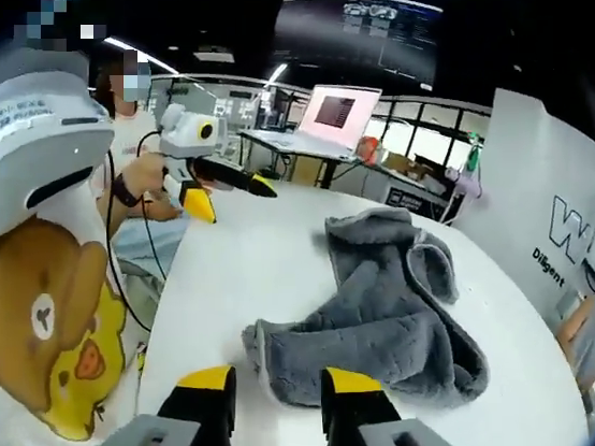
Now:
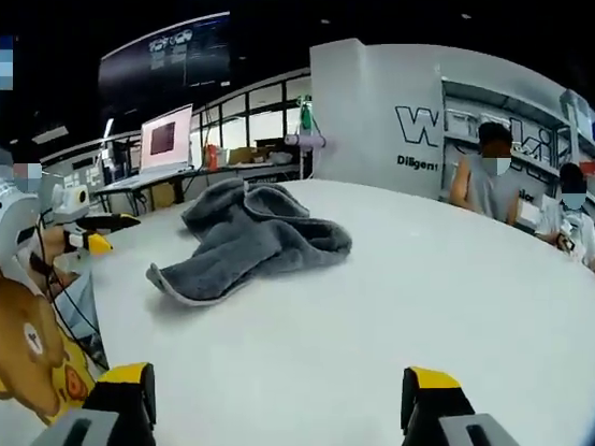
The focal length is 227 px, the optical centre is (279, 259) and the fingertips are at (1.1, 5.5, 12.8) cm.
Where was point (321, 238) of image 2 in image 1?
[463, 369]
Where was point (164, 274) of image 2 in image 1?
[268, 345]
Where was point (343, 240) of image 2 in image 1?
[481, 386]
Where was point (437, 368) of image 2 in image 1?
out of view
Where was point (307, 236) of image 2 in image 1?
[454, 361]
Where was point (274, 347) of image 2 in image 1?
out of view
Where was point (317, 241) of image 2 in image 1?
[457, 370]
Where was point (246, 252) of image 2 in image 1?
[386, 356]
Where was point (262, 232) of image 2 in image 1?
[415, 331]
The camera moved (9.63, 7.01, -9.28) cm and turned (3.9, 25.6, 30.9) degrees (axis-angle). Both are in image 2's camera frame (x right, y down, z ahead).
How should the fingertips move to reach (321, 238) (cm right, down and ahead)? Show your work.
Same point in image 1: (463, 369)
Lens distortion: significant, but it mostly cancels in the depth
Without the rotation = (463, 369) rotated by (-3.9, -25.6, -30.9) degrees = (363, 295)
Shift in y = 295 - 238 = 57 px
Pixels from centre = 295 - 259 = 36 px
Depth = (focal length * move down - pixels from centre * move ahead) / shift = (227 * 7.01 - 36 * (-9.28)) / 57 = (1591.27 - (-334.08)) / 57 = 1925.35 / 57 = 33.8 cm
Right of the camera = (x - centre x) * depth / focal length = (321 - 279) * 33.8 / 227 = 6.3 cm
Down from the camera = (y - centre y) * depth / focal length = (238 - 259) * 33.8 / 227 = -3.1 cm
From the fingertips = (right, down, depth) - fingertips = (6.3, -3.1, 33.8) - (1.1, 5.5, 12.8) = (5.2, -8.6, 21.0) cm
Between the fingers? no
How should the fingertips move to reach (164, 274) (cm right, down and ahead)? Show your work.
Same point in image 1: (268, 345)
Lens distortion: small
Without the rotation = (268, 345) rotated by (-3.9, -25.6, -30.9) degrees = (219, 392)
Shift in y = 392 - 274 = 118 px
Pixels from centre = 392 - 259 = 133 px
Depth = (focal length * move down - pixels from centre * move ahead) / shift = (227 * 7.01 - 133 * (-9.28)) / 118 = (1591.27 - (-1234.24)) / 118 = 2825.51 / 118 = 23.9 cm
Right of the camera: about -13.3 cm
Down from the camera: about 1.7 cm
From the fingertips = (right, down, depth) - fingertips = (-13.3, 1.7, 23.9) - (1.1, 5.5, 12.8) = (-14.4, -3.8, 11.1) cm
Between the fingers? no
